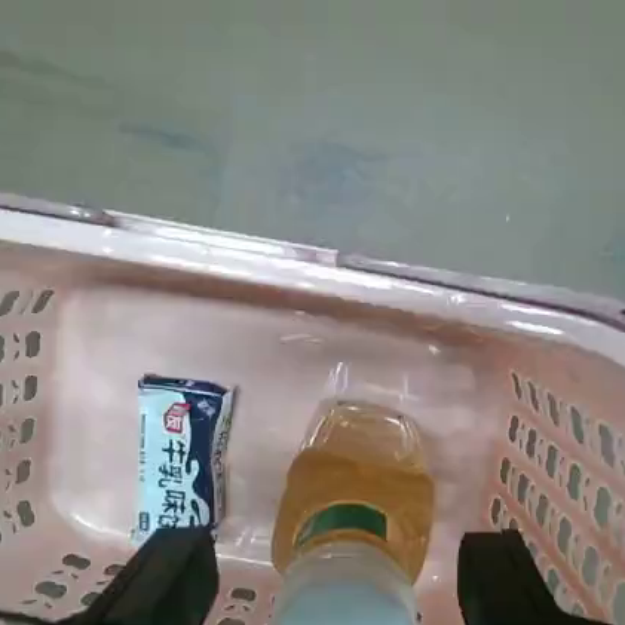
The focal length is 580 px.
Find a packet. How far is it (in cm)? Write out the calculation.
Position in the image: (180, 472)
Endpoints: (140, 459), (224, 462)
Apparent span = sqrt((224 - 140)**2 + (462 - 459)**2) = 84 px
Physical span ~ 4.2 cm
Distance = focal length * physical span / apparent span = 580 * 4.2 / 84 = 29.0 cm
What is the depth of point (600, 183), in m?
0.293
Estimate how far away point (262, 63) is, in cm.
28.3
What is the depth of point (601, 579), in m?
0.190
